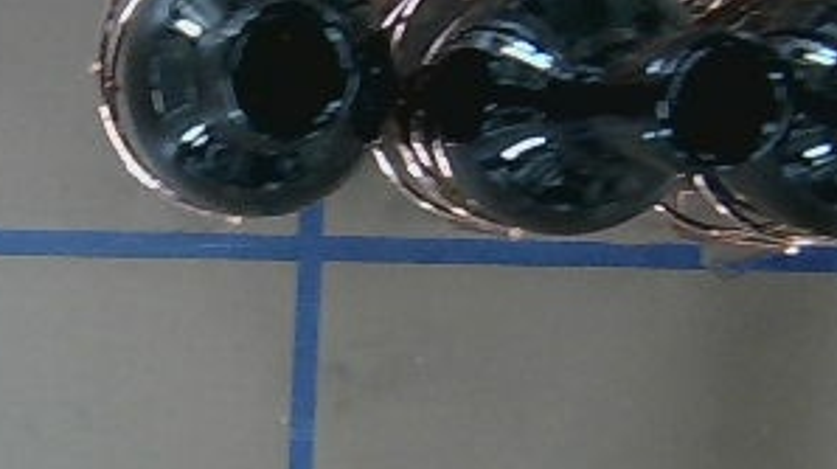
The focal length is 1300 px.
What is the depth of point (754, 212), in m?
0.375
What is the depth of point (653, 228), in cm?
50.0
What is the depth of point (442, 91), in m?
0.348
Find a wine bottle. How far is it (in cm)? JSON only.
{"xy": [256, 57], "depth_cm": 24.1}
